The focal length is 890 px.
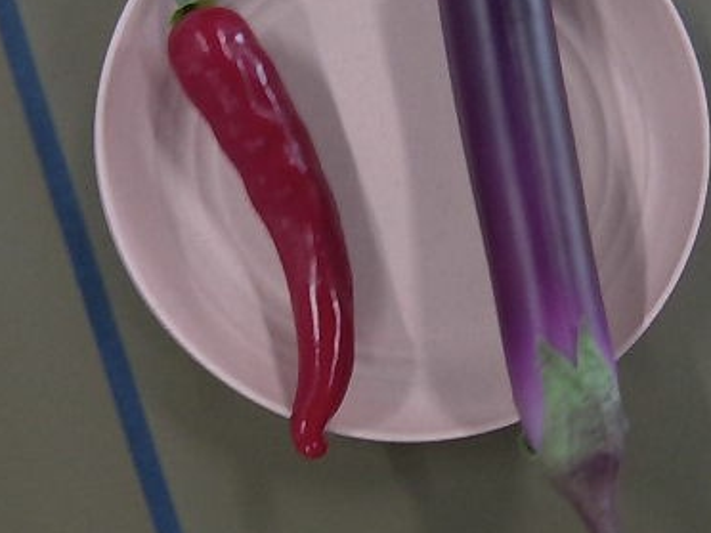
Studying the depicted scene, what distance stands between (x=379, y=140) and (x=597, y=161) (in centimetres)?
8.6

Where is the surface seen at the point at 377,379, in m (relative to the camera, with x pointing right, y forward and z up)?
(0.008, 0.334, -0.043)

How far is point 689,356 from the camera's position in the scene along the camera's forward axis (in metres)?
0.349

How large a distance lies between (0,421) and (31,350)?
29 mm

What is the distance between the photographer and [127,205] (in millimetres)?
329

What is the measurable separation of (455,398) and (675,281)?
9.2 centimetres

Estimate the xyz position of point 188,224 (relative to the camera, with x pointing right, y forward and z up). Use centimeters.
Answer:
(-6.3, 34.0, 1.6)

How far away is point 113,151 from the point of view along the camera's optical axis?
1.082ft

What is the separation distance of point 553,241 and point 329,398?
0.096 m

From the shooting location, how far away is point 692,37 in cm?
36.2

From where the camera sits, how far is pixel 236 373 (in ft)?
1.046

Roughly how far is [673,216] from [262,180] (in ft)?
0.510

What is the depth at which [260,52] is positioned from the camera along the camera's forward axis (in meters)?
0.339

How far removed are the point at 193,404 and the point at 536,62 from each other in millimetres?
180

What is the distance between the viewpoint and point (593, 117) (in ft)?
1.153

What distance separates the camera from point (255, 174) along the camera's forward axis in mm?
331

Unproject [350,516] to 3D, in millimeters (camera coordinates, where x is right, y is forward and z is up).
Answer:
(-2, 340, -97)

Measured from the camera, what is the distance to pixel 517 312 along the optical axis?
30.5 centimetres
